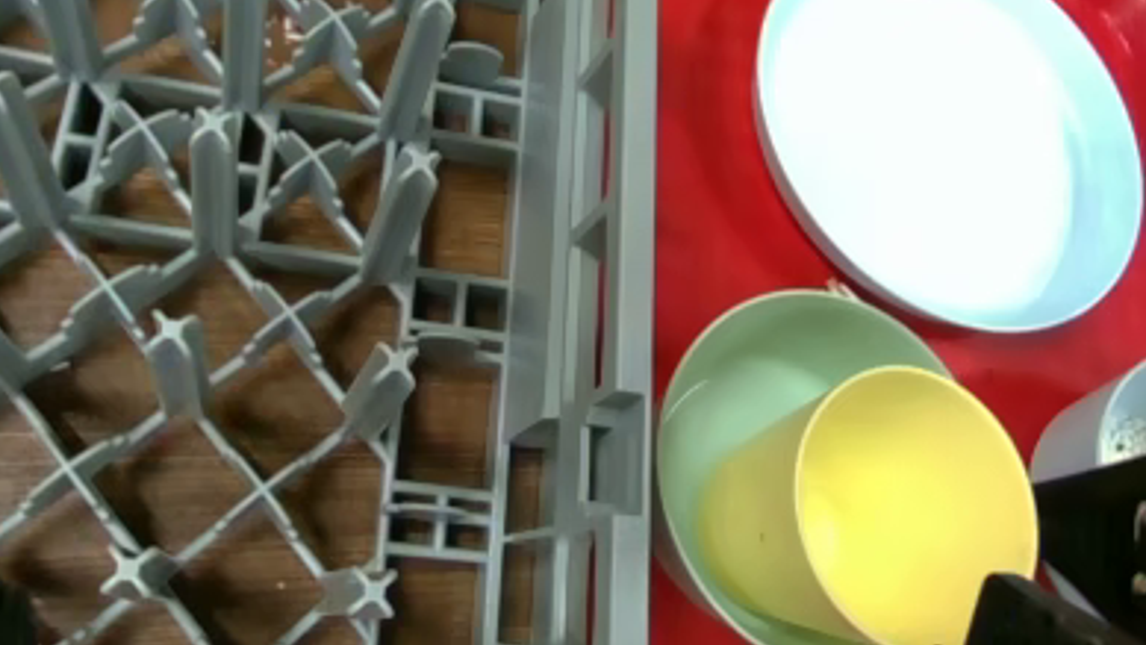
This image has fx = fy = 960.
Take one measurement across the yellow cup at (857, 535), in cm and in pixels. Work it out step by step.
Real size: about 8.4 cm
Edges: (783, 620), (979, 400)
Size in the image = sqrt((979 - 783)^2 + (620 - 400)^2) = 295 px
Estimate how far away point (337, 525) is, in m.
0.299
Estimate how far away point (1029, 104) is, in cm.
42.8
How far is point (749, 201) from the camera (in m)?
0.378
